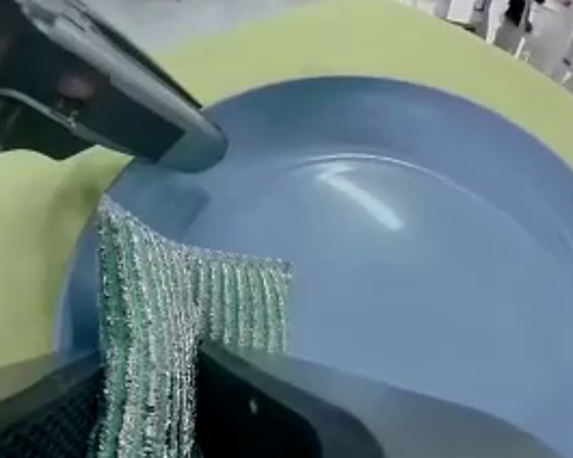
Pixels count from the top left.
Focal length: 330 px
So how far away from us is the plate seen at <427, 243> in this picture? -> Roughly 177 millimetres.
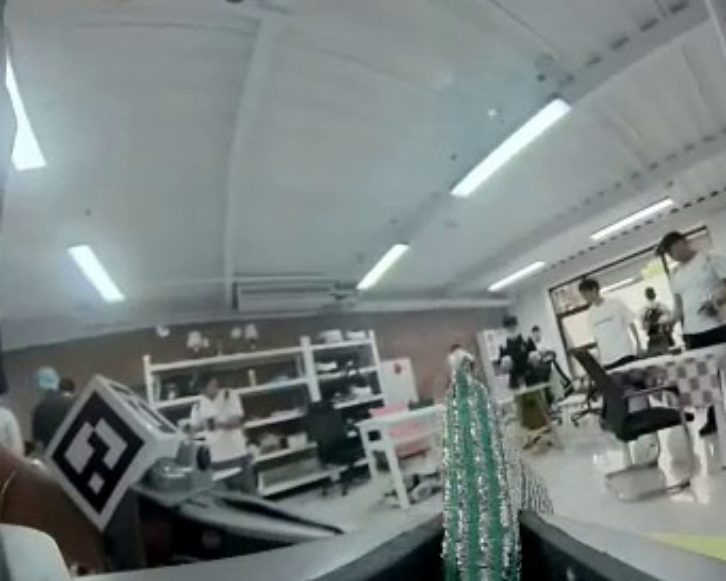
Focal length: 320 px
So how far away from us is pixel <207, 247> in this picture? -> Roughly 3650 millimetres.
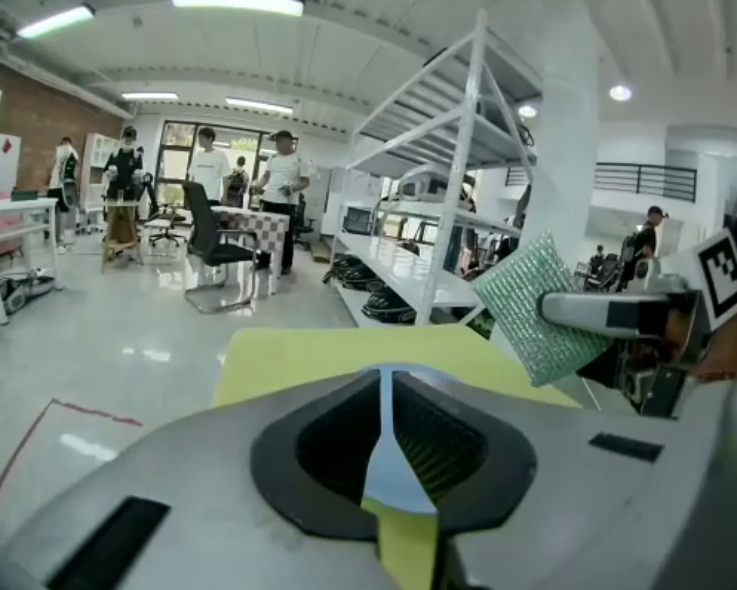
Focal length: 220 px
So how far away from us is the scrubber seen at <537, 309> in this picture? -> Roughly 161 millimetres.
